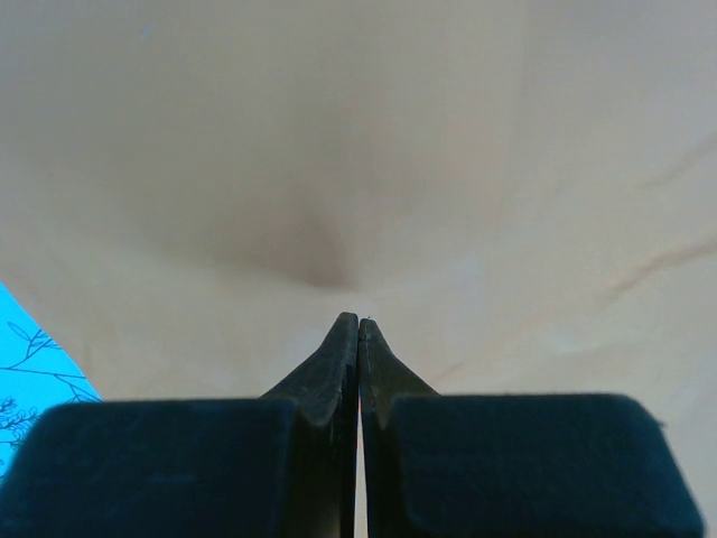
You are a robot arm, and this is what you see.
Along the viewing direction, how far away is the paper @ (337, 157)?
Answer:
Maybe 15.1 centimetres.
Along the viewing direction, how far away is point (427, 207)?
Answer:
Maybe 16.6 centimetres.
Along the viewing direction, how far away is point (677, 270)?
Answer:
Maybe 20.9 centimetres.
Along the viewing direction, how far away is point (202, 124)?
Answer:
Maybe 13.7 centimetres.
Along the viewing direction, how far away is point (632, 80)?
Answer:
Maybe 16.5 centimetres.
